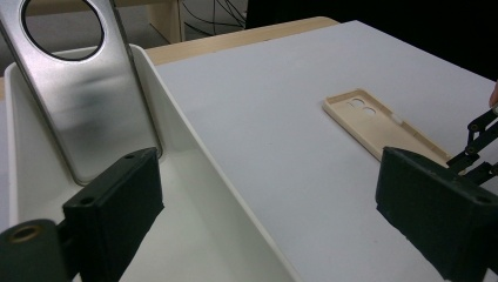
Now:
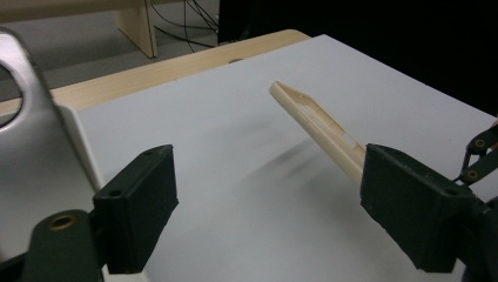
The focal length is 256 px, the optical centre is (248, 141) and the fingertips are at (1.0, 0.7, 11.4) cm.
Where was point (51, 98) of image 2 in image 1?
[124, 37]
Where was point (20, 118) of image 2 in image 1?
[100, 52]
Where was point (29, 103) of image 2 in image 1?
[108, 39]
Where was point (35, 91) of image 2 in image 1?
[113, 28]
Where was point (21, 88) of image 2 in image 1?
[103, 25]
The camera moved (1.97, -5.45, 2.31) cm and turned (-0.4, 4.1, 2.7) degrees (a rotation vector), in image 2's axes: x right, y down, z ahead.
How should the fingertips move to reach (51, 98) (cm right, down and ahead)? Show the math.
Match in image 1: (124, 37)
Lens distortion: small
Corrected for the turn = (124, 37) rotated by (0.4, -4.1, -2.7) degrees = (95, 37)
Disparity in y = 37 − 98 = -61 px
Pixels from centre = 37 − 141 = -104 px
Depth = (focal length × move down − pixels from centre × move ahead) / disparity = (256 × (-5.45) − (-104) × 2.31) / (-61) = (-1395.2 − (-240.24)) / (-61) = -1154.96 / (-61) = 18.9 cm
Right of the camera ≈ -14.8 cm
Down from the camera ≈ -3.2 cm
Offset = (right, down, depth) − fingertips = (-14.8, -3.2, 18.9) − (1.0, 0.7, 11.4) = (-15.8, -3.9, 7.5) cm
Would the fingertips close on that exact spot? no
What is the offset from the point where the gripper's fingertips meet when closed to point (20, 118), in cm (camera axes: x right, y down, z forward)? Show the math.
Match in image 1: (100, 52)
Lens distortion: small
Corrected for the turn = (100, 52) rotated by (0.4, -4.1, -2.7) degrees = (70, 54)
Disparity in y = 54 − 118 = -64 px
Pixels from centre = 54 − 141 = -87 px
Depth = (focal length × move down − pixels from centre × move ahead) / disparity = (256 × (-5.45) − (-87) × 2.31) / (-64) = (-1395.2 − (-200.97)) / (-64) = -1194.23 / (-64) = 18.7 cm
Right of the camera ≈ -16.9 cm
Down from the camera ≈ -1.7 cm
Offset = (right, down, depth) − fingertips = (-16.9, -1.7, 18.7) − (1.0, 0.7, 11.4) = (-17.9, -2.4, 7.3) cm
Would the fingertips close on that exact spot? no
